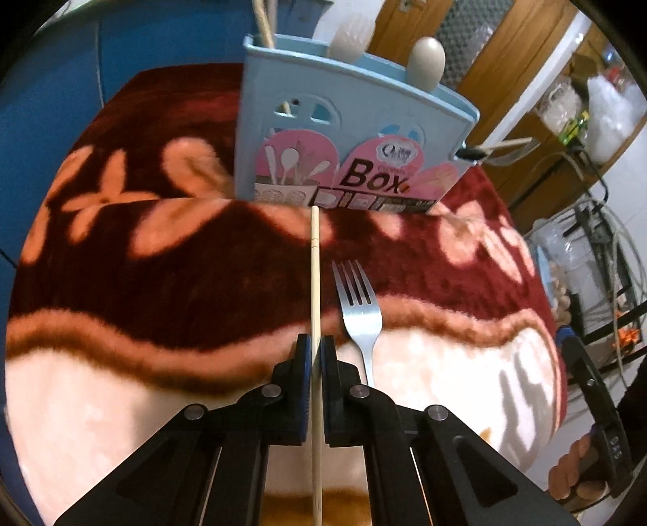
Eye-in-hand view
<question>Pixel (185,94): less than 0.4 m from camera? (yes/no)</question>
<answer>Yes.</answer>
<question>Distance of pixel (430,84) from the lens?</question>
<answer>0.136 m.</answer>
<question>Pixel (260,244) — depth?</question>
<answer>0.149 m.</answer>
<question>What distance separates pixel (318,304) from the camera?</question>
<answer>0.135 m.</answer>
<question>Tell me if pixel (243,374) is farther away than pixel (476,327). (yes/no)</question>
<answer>No.</answer>
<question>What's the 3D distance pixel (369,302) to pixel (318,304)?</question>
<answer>0.033 m.</answer>
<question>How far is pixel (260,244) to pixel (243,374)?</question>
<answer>0.076 m.</answer>
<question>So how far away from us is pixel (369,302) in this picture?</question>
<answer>0.147 m.</answer>
